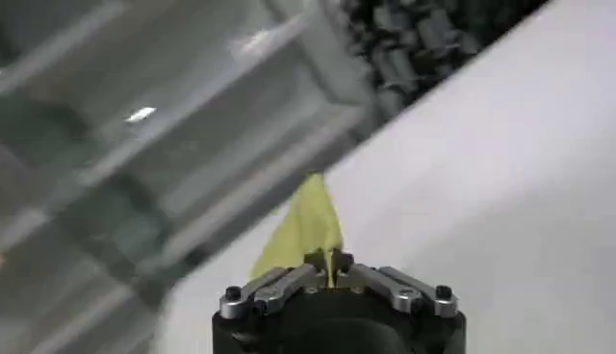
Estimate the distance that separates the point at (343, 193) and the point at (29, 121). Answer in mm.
1236 millimetres
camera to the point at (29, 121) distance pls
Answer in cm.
114.4 centimetres
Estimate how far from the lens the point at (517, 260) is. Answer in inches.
11.4 inches
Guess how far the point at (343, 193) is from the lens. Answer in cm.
58.6 centimetres
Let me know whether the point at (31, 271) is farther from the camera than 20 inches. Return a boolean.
True
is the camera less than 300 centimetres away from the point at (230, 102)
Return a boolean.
True
